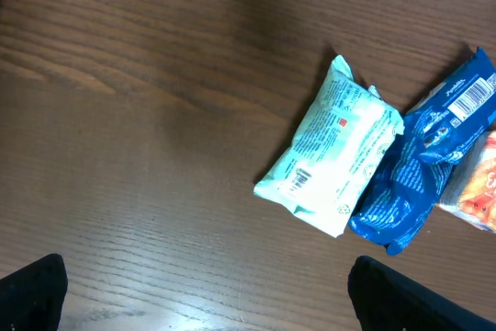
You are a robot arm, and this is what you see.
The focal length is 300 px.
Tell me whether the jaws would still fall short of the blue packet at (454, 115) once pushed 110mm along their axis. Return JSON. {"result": true}
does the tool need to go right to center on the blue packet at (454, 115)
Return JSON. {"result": true}
